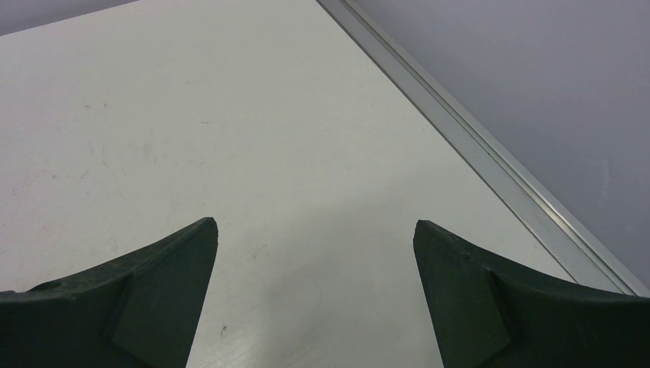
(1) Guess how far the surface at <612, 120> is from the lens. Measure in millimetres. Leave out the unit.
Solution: 235
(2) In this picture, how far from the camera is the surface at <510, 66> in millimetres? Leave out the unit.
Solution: 290
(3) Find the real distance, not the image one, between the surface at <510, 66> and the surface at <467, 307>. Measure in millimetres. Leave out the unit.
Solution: 269
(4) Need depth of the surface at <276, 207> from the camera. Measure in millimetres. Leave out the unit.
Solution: 256
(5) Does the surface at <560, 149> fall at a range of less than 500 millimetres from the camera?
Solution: yes
